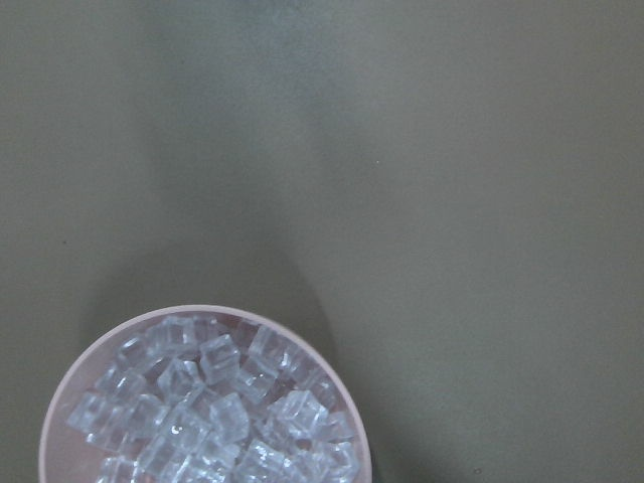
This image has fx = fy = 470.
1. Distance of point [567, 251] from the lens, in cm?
35.4
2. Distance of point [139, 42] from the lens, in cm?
37.0
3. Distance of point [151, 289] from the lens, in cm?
37.3
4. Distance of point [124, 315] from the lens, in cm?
37.5
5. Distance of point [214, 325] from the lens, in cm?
30.8
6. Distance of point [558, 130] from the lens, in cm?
35.3
